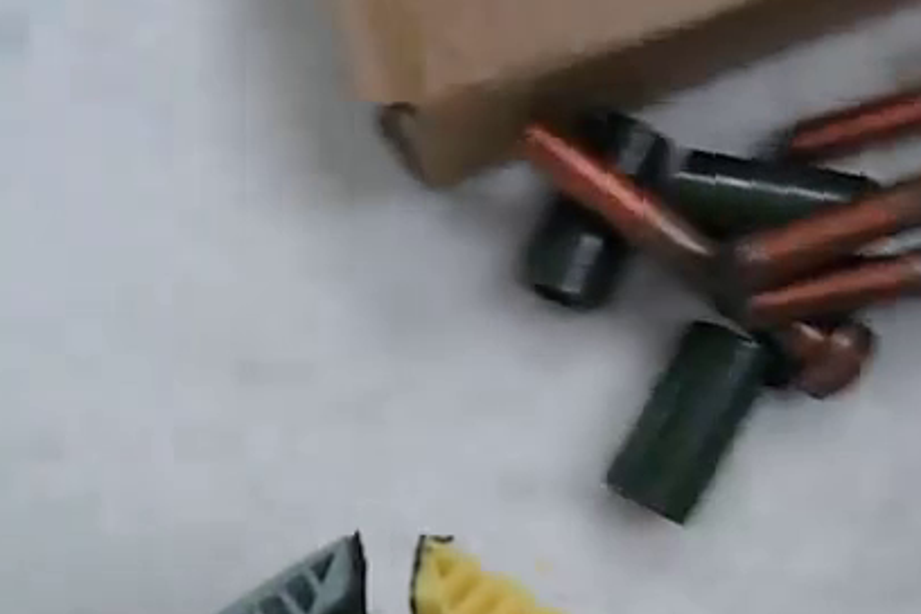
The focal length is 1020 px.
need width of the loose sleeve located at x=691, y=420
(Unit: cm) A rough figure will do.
2 cm wide.
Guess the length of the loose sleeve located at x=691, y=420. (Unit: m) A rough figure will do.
0.04 m end to end.
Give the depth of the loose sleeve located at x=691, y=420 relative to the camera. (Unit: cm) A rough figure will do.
The depth is 21 cm.
